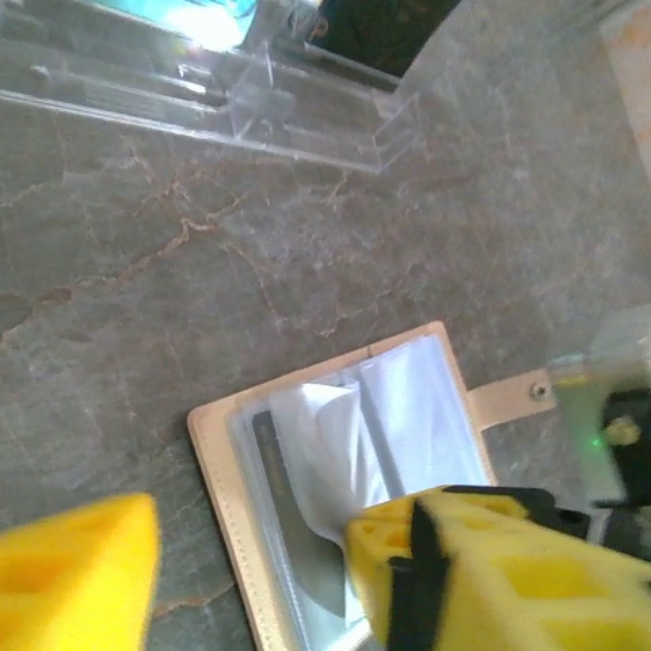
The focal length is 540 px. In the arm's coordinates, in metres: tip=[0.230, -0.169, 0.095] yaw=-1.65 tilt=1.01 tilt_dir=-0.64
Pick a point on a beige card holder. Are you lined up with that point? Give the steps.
Beige card holder: pixel (213, 468)
Spot straight below the gripper: (97, 523)
Gap right in the picture ≈ 0.035 m
Gap up in the picture ≈ 0.017 m
Picture right, in the arm's axes = (cos(yaw), sin(yaw)) = (cos(-1.65), sin(-1.65)) = (-0.079, -0.997)
Picture up, in the arm's axes = (-sin(yaw), cos(yaw)) = (0.997, -0.079)
Move = gap right × picture right + gap up × picture up = 0.035 × (-0.079, -0.997) + 0.017 × (0.997, -0.079) = (0.014, -0.036) m
Target = tip + move = (0.230, -0.169) + (0.014, -0.036) = (0.244, -0.205) m
Length of the move = √(0.014² + (-0.036)²) = 0.039 m
Lined up (within 0.02 m)? 0.039 ≥ 0.02, so no
